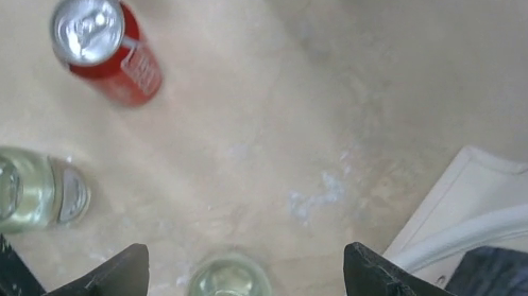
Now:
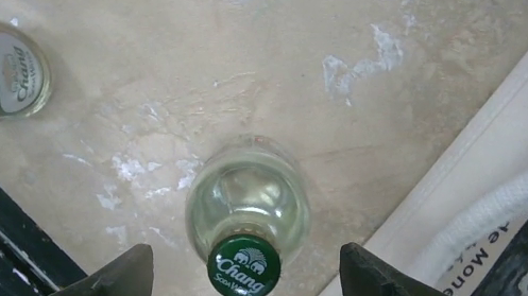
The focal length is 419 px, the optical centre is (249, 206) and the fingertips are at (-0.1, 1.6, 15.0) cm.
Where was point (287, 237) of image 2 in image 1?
out of view
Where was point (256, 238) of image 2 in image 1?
out of view
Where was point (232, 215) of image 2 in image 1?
[217, 293]
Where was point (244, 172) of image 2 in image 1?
[227, 269]
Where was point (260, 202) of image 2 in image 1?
[238, 289]
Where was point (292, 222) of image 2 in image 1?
out of view
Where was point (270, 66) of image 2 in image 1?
[249, 196]
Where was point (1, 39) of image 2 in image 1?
[67, 173]
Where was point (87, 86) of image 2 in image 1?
[115, 205]
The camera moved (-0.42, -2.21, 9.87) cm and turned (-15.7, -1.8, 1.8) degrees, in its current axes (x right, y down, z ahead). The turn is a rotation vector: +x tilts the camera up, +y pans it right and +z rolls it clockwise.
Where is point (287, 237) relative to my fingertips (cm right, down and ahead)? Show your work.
Same point in image 1: out of view, so can't triangulate
Estimated depth: about 18.4 cm
Right of the camera = (x - centre x) * depth / focal length = (287 - 249) * 18.4 / 419 = 1.7 cm
Down from the camera = (y - centre y) * depth / focal length = (237 - 206) * 18.4 / 419 = 1.4 cm
Offset = (right, down, depth) - fingertips = (1.7, 1.4, 18.4) - (-0.1, 1.6, 15.0) = (1.8, -0.2, 3.4) cm
Would the fingertips close on that exact spot? no
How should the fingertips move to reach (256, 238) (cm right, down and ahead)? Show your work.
Same point in image 1: out of view, so can't triangulate
Estimated depth: about 14.9 cm
Right of the camera = (x - centre x) * depth / focal length = (256 - 249) * 14.9 / 419 = 0.2 cm
Down from the camera = (y - centre y) * depth / focal length = (238 - 206) * 14.9 / 419 = 1.1 cm
Offset = (right, down, depth) - fingertips = (0.2, 1.1, 14.9) - (-0.1, 1.6, 15.0) = (0.3, -0.5, -0.1) cm
Would the fingertips close on that exact spot? yes
